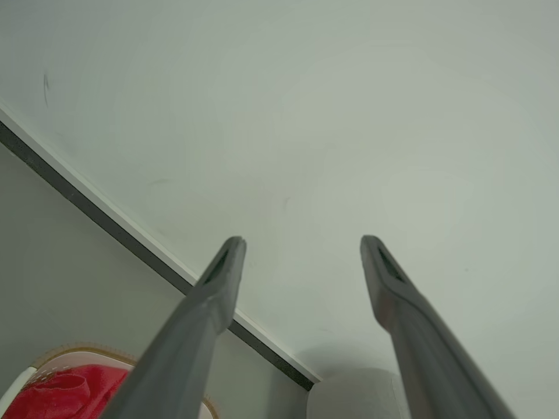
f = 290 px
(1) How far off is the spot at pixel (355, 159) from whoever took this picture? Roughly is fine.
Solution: The spot at pixel (355, 159) is at a depth of 562 millimetres.
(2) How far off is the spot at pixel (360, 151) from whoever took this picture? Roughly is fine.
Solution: The spot at pixel (360, 151) is at a depth of 554 millimetres.
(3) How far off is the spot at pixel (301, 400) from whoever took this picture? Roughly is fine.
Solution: The spot at pixel (301, 400) is at a depth of 825 millimetres.
